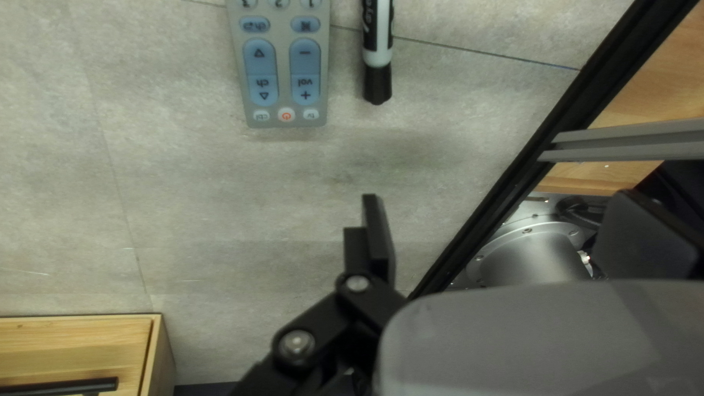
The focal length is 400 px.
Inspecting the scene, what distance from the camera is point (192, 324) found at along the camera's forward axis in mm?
470

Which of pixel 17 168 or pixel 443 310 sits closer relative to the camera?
pixel 443 310

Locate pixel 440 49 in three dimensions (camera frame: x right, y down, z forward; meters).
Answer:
(0.053, -0.088, 0.231)

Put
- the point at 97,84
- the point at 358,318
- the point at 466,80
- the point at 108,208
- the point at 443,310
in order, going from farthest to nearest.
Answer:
the point at 108,208 → the point at 466,80 → the point at 97,84 → the point at 358,318 → the point at 443,310

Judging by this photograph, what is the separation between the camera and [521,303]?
0.078m

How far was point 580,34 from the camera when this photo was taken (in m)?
0.233

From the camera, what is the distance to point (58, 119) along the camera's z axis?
0.773 ft

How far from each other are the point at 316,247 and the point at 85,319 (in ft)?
0.853

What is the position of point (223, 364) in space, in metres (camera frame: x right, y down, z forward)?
(-0.186, 0.244, 0.585)

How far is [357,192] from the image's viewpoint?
1.053 ft

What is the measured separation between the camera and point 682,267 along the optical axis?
11.4cm

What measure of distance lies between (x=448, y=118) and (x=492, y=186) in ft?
0.310

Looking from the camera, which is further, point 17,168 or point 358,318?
point 17,168

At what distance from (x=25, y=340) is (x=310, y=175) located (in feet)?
1.119

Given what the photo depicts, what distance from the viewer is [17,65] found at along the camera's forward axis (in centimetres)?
20.7

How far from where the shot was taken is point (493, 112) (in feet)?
0.894

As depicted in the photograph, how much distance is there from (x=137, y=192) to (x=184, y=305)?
0.614 ft
